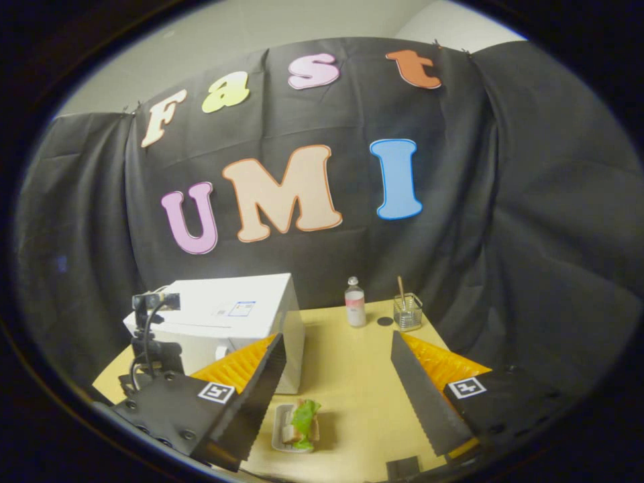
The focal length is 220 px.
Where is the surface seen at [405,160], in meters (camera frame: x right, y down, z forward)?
(0.262, -0.296, 0.609)

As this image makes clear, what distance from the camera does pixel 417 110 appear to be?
549 mm

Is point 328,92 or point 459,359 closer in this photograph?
point 459,359

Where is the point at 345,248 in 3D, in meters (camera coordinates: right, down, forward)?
(0.077, 0.027, 0.715)

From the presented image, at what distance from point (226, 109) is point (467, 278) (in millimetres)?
1219

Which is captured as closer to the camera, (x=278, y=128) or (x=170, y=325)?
(x=170, y=325)

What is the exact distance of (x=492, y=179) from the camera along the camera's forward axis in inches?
23.37

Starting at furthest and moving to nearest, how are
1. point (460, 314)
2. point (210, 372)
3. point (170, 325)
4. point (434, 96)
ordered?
point (460, 314)
point (434, 96)
point (170, 325)
point (210, 372)

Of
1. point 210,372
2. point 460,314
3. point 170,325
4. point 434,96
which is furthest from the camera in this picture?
point 460,314

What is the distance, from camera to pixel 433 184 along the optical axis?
0.632 meters

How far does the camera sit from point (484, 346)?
28.61 inches

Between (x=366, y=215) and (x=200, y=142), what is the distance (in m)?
0.683

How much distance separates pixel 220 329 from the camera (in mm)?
338

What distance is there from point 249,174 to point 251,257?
32.7 cm

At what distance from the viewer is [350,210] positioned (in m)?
0.673

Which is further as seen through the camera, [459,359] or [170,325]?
[170,325]

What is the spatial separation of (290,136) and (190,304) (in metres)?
0.613

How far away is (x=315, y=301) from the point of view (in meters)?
0.782

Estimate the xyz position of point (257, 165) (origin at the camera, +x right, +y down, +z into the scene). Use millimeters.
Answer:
(-209, -279, 637)

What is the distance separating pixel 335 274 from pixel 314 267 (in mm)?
79

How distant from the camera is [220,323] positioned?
35.4cm

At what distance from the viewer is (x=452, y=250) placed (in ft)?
2.307

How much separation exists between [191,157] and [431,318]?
1234 mm
